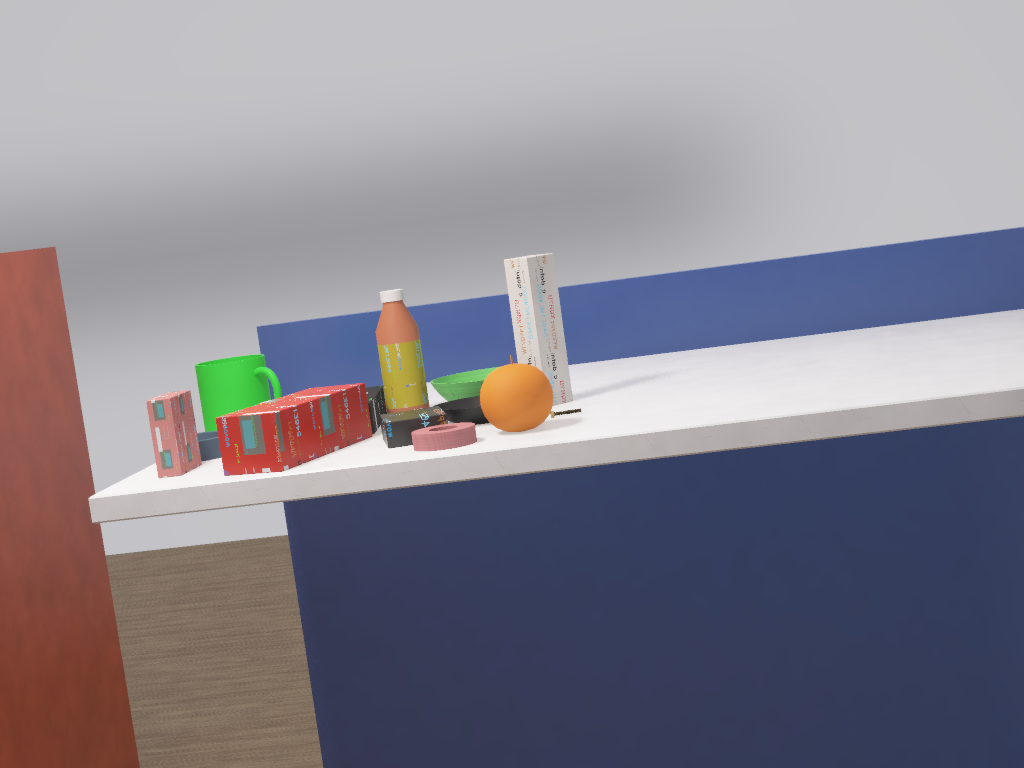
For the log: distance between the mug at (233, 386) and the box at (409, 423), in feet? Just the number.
1.2

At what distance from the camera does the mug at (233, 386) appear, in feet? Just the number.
7.5

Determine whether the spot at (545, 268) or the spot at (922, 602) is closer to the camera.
spot at (545, 268)

